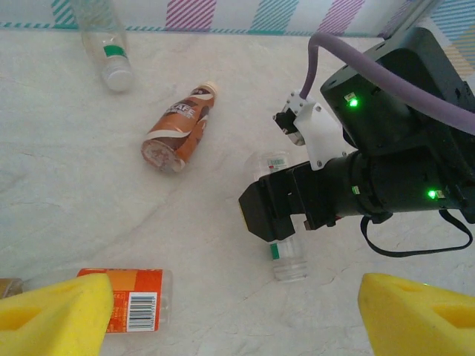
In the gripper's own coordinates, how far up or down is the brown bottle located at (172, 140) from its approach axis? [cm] down by 3.7cm
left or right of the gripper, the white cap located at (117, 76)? left
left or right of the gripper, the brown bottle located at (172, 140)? left
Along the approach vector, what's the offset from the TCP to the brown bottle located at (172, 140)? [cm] 25.8cm
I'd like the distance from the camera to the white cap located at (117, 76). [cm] 39.0cm
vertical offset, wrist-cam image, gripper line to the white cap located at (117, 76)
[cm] up by 2.6cm
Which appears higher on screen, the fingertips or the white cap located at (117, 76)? the white cap located at (117, 76)
